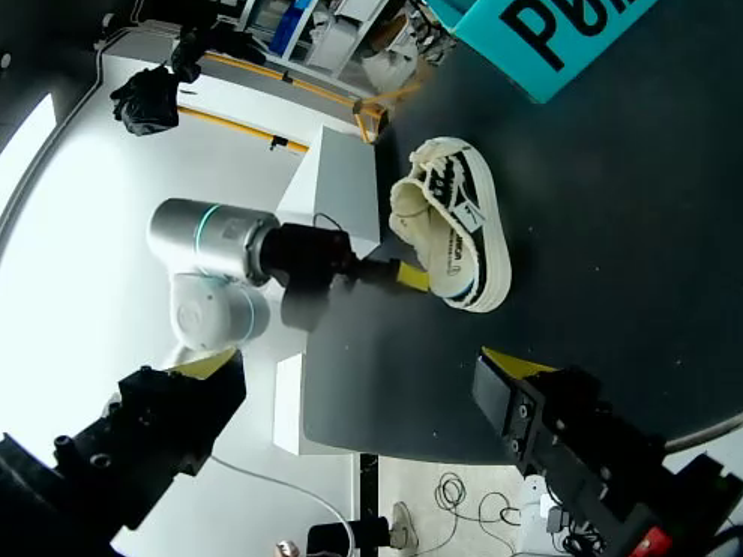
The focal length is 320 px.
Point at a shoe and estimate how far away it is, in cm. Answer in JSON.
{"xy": [445, 213], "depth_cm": 32.2}
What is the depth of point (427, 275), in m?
0.340
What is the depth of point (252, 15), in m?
1.914
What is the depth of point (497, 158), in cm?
37.6
